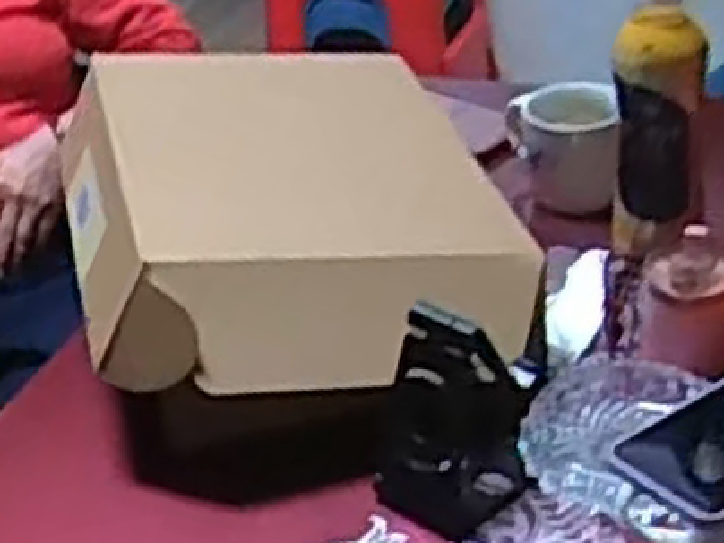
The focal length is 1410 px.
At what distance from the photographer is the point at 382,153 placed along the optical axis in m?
1.167

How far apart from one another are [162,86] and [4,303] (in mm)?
470

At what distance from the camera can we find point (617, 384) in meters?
0.881

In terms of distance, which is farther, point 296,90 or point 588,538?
point 296,90

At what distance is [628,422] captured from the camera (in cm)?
86.7

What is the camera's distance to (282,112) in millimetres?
1129

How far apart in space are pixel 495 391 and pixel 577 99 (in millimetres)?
334

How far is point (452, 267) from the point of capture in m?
0.873

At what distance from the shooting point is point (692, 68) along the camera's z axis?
0.944m

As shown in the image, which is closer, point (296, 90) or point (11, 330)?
point (296, 90)

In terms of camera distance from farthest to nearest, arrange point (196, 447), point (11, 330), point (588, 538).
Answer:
1. point (11, 330)
2. point (196, 447)
3. point (588, 538)

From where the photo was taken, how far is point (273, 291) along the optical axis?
84.7 cm

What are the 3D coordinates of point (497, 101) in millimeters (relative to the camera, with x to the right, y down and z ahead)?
(120, -151, 1268)

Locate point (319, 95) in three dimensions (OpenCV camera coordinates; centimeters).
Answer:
(-3.3, -13.8, 112.3)

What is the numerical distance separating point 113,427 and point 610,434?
0.310m

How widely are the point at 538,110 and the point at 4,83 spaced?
701 millimetres

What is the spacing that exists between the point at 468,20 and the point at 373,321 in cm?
207.7

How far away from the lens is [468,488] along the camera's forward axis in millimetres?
845

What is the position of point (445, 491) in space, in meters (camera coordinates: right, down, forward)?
(0.050, 0.132, 0.844)

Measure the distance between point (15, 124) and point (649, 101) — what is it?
0.823 m

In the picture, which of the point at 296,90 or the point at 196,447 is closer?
the point at 196,447

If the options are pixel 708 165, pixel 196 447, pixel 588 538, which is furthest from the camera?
pixel 708 165

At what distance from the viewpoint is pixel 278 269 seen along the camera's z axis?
852 mm
